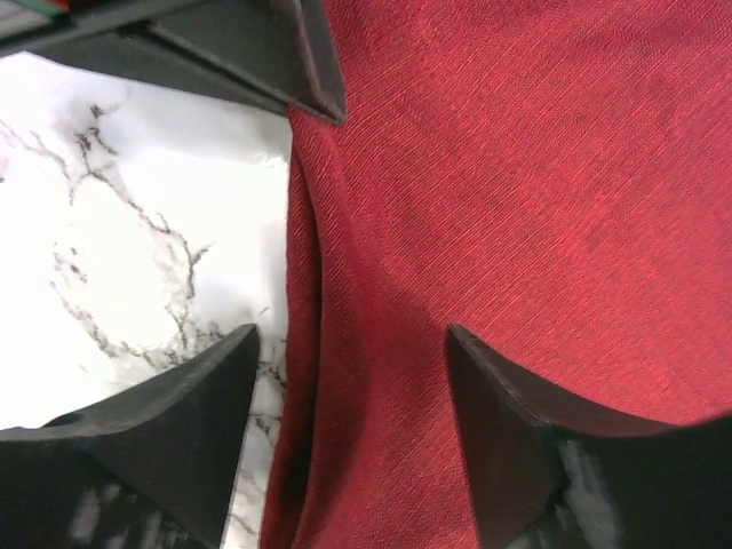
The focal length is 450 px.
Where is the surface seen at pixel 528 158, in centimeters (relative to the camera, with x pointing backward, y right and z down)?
(-16.7, 6.0, -4.4)

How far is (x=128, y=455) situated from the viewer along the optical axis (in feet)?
0.228

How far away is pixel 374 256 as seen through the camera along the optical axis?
0.156 m

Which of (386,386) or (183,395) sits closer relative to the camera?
(183,395)

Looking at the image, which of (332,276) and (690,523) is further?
(332,276)

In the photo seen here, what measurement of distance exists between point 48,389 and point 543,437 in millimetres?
150

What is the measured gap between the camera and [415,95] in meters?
0.155

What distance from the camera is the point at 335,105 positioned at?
0.426 feet

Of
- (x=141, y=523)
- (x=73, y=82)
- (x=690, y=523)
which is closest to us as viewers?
(x=690, y=523)

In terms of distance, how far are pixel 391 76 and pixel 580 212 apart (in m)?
0.089

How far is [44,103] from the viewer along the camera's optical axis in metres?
0.134

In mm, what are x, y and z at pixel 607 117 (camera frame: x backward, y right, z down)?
(-173, 93, -62)

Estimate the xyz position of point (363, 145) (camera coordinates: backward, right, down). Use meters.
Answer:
(-0.152, -0.002, -0.044)

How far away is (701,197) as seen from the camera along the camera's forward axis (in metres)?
0.187

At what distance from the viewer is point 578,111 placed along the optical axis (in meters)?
0.170

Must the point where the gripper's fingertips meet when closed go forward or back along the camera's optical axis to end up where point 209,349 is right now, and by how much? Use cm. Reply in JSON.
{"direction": "back", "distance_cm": 2.8}

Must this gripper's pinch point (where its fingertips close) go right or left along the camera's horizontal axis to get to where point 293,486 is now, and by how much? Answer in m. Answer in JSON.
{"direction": "left", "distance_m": 0.020}

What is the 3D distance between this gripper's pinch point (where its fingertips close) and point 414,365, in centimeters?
3.1

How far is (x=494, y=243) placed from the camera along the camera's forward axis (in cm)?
16.6

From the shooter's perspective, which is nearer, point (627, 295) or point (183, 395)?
point (183, 395)

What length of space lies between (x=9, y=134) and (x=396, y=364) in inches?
5.61

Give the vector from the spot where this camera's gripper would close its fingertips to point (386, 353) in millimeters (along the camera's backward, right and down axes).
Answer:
(-12, 12, 8)

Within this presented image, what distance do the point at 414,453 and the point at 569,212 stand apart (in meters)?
0.109

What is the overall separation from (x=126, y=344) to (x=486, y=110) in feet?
0.485

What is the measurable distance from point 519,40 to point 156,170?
135mm

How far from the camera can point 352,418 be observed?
6.20 inches

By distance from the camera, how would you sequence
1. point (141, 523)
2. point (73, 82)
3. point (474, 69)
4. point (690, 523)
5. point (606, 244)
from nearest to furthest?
point (690, 523), point (141, 523), point (73, 82), point (474, 69), point (606, 244)
